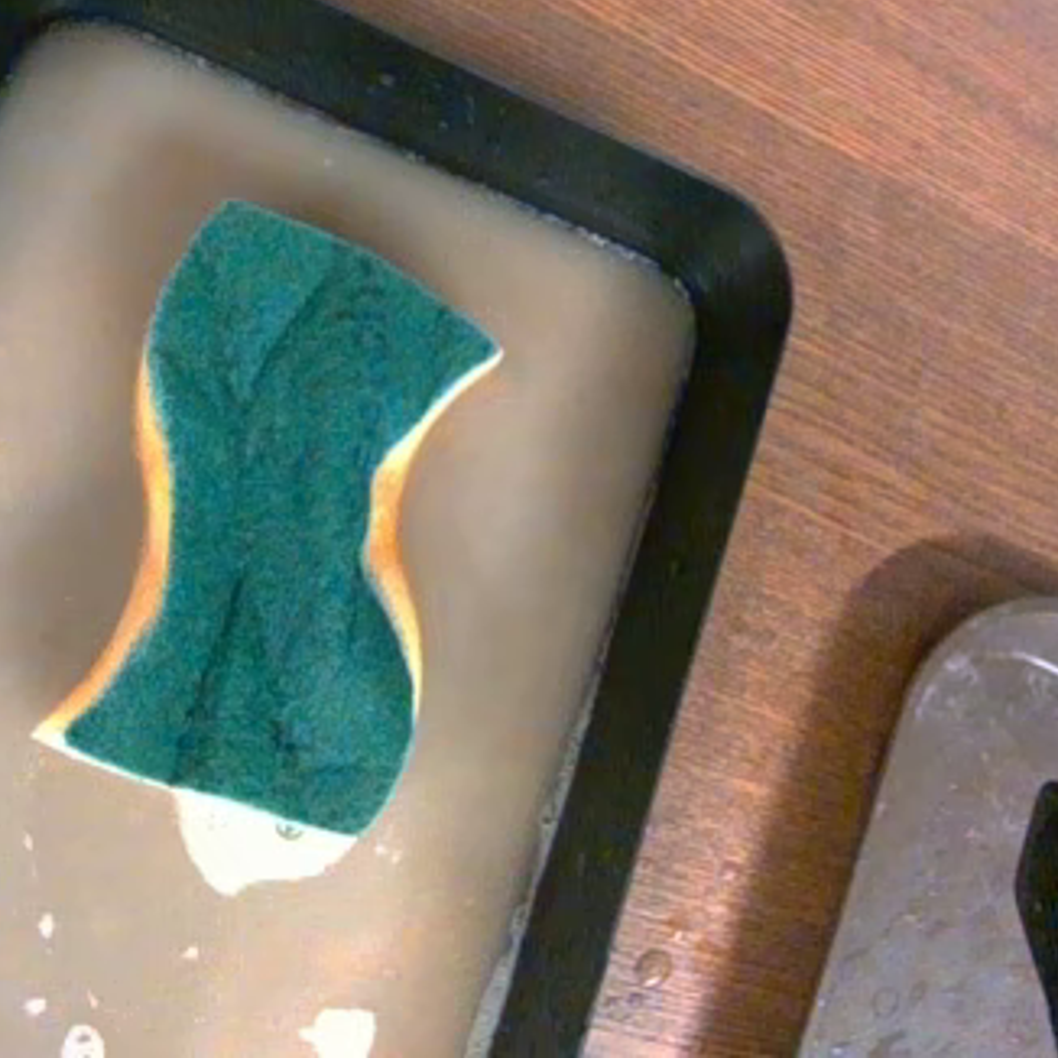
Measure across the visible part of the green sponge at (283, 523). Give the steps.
Physical span ≈ 11.4 cm
Edges: (210, 794), (358, 249)
Span in the image = sqrt((358 - 210)^2 + (794 - 249)^2) = 565 px
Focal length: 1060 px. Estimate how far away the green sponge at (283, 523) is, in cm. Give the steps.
Depth = focal length * physical span / span in the image = 1060 * 11.4 / 565 = 21.4 cm
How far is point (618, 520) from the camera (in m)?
0.262
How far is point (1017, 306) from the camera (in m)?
0.312
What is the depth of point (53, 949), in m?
0.215
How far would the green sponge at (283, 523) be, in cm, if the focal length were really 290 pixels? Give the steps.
Depth = focal length * physical span / span in the image = 290 * 11.4 / 565 = 5.9 cm
